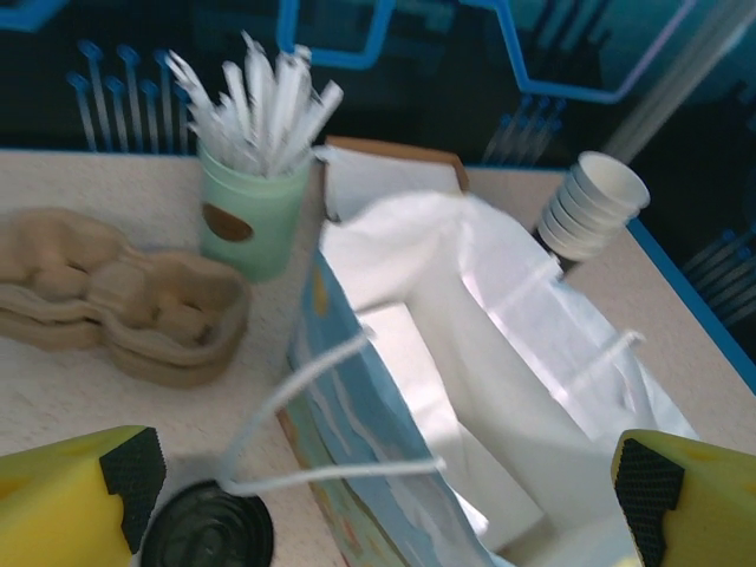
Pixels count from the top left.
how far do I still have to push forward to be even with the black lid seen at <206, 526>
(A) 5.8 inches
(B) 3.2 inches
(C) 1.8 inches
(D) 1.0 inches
A
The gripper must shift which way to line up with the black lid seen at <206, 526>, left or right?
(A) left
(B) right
A
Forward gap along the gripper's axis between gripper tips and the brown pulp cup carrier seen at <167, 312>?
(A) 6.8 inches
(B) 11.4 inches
B
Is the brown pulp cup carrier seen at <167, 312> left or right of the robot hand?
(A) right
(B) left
B
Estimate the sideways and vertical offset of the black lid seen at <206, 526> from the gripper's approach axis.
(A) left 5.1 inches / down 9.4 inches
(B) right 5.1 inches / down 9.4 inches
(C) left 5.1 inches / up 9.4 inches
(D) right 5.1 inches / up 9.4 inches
A
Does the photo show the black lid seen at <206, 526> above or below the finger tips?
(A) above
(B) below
B
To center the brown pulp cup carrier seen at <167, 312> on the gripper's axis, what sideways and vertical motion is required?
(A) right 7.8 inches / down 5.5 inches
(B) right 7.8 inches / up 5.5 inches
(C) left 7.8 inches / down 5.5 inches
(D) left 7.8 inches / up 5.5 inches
C
